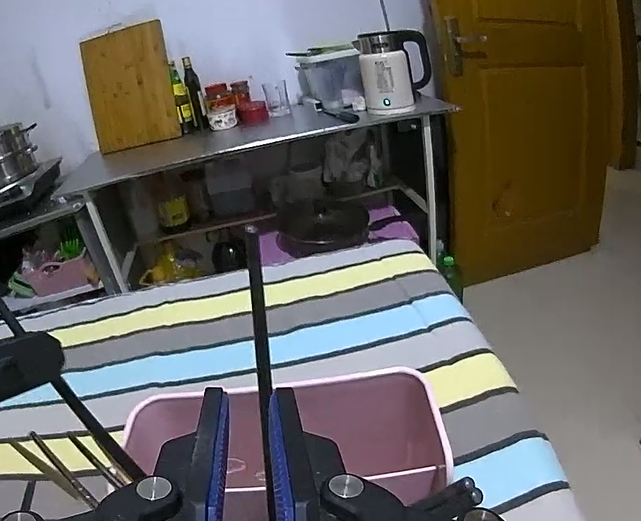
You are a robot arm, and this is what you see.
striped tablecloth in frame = yes
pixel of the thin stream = thin stream not visible
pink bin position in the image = (427, 420)
